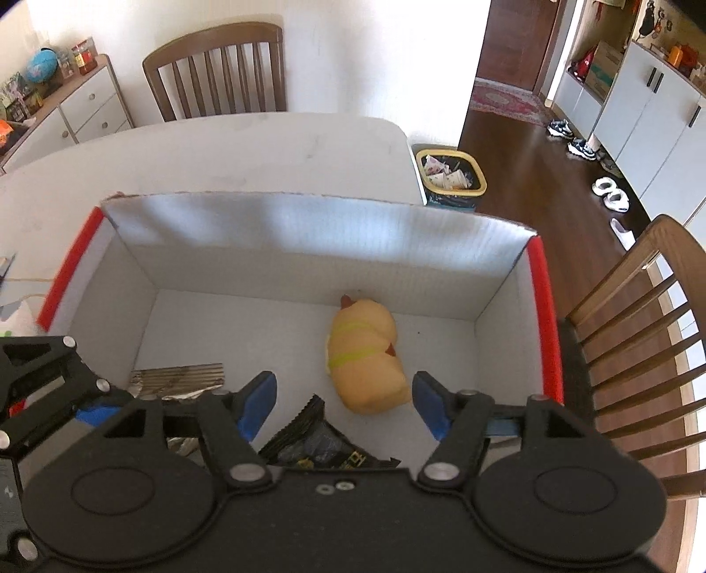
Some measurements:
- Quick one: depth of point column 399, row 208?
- Point column 399, row 208 sits about 16.0 centimeters away.
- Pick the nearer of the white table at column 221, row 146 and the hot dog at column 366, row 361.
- The hot dog, it seems.
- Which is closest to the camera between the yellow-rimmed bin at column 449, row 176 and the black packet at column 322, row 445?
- The black packet, it seems.
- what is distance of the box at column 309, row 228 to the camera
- That's 18.0 centimeters.
